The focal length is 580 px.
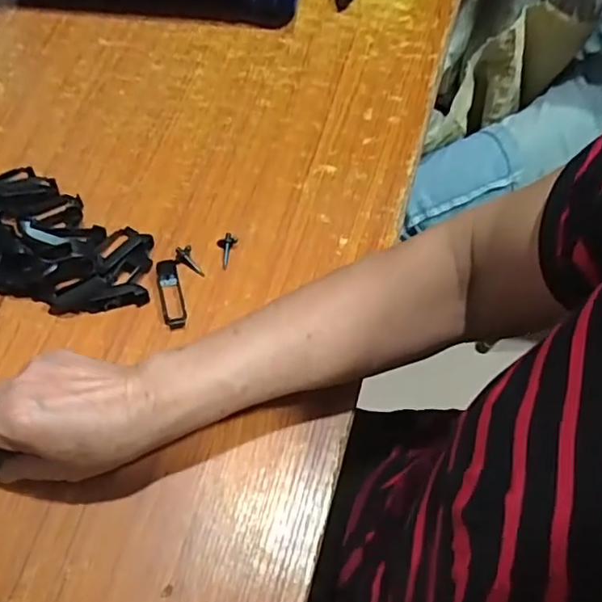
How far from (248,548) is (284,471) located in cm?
5.8

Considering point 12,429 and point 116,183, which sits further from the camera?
point 116,183

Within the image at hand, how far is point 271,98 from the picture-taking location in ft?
1.88

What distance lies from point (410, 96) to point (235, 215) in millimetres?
204

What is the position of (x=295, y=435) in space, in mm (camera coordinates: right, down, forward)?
(-5, 96, 404)

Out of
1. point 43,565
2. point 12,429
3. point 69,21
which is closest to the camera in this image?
point 12,429

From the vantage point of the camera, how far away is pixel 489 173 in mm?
761

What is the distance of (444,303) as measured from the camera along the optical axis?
0.37 m

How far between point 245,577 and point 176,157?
360 millimetres

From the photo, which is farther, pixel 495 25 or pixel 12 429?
pixel 495 25

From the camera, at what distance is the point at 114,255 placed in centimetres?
45.4

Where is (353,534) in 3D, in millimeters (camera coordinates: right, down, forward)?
(44, 198, 475)

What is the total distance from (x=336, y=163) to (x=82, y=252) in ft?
0.76

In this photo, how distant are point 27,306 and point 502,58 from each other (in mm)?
603

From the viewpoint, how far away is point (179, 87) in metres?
0.57

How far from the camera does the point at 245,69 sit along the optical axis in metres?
0.59

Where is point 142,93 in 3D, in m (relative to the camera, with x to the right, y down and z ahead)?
(-0.153, -0.193, 0.569)

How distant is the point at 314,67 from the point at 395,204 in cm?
17.3

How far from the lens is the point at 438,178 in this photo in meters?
0.77

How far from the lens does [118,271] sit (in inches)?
17.82

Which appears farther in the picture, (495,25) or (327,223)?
(495,25)

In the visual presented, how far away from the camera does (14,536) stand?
34.5cm

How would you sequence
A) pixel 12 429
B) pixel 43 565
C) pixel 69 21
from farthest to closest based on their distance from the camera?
pixel 69 21 > pixel 43 565 > pixel 12 429
